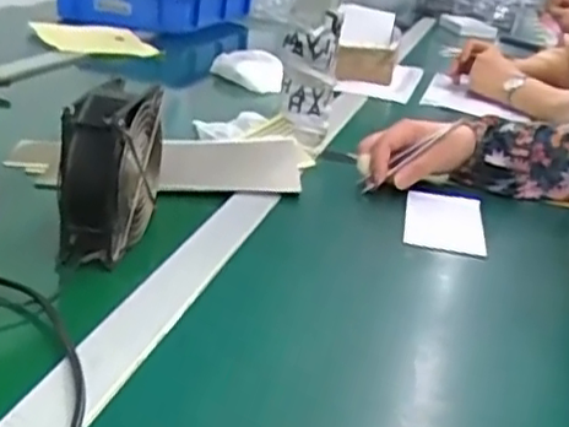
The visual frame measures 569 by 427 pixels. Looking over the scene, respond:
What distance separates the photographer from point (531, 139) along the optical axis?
86.3cm

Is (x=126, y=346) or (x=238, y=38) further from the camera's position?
(x=238, y=38)

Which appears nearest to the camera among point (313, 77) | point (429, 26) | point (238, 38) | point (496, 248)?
point (496, 248)

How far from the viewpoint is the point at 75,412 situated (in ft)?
1.372

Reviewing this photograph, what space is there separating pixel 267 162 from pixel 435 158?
185mm

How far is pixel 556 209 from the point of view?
0.843m

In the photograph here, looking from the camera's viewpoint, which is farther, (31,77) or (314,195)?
(31,77)

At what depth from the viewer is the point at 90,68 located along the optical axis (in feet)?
4.404

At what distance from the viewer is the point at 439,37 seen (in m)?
2.444

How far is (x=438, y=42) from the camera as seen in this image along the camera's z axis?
2.451 metres

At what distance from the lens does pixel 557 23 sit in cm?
234.0

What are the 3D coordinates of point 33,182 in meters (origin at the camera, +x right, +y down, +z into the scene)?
(-0.238, -0.030, 0.767)

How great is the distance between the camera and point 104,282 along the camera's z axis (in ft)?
2.032

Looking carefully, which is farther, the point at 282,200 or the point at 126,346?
the point at 282,200

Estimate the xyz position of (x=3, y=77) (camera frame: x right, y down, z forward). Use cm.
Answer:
(-37.6, -18.1, 108.0)

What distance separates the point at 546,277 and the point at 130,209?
348 millimetres

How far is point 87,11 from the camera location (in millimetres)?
1697

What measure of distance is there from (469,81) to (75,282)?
3.071 ft

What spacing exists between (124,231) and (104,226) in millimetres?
16

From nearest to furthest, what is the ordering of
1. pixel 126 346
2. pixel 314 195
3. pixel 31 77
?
pixel 126 346
pixel 314 195
pixel 31 77

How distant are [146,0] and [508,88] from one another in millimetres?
741

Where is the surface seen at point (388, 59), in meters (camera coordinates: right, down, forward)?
(0.174, -0.258, 1.336)

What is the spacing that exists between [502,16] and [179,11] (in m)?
1.241
